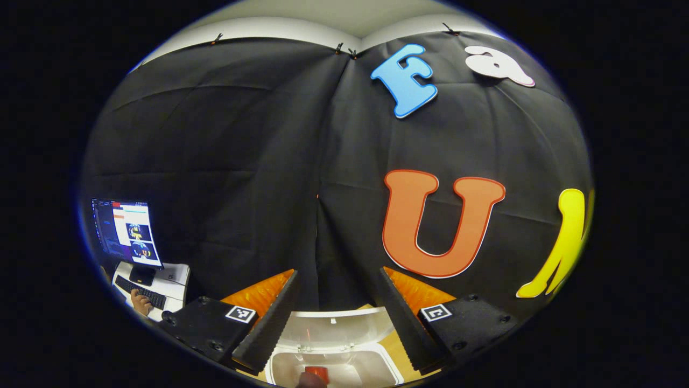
(1) Not the pixel distance, the real one: how far is the spot at pixel (288,238) from the spot at pixel (463,230)? In inches, please. A rough figure will do. Answer in JSON.
Solution: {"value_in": 22}
(2) Pick the nearer of the spot at pixel (247,186) and the spot at pixel (467,220). Answer in JSON.
Solution: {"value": "spot at pixel (467,220)"}
(3) I want to know how far the spot at pixel (252,223) is from the camera. In inches, please. A rough figure will do. Answer in JSON.
Solution: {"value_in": 22}
(4) Tell me the distance from the camera to the spot at pixel (260,210). In inches, please. A rough figure will do. Answer in JSON.
Solution: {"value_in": 22}
(5) Distance between the spot at pixel (467,220) and the spot at pixel (247,186) please
In inches, please. A rough figure will do. Answer in JSON.
Solution: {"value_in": 26}
(6) Quick one: depth of the spot at pixel (288,238)? In inches, please. A rough figure will do. Answer in JSON.
Solution: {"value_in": 24}
(7) Work out whether the spot at pixel (463,230) or the spot at pixel (325,110) is the more distant one. Answer in JSON.
Solution: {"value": "spot at pixel (325,110)"}
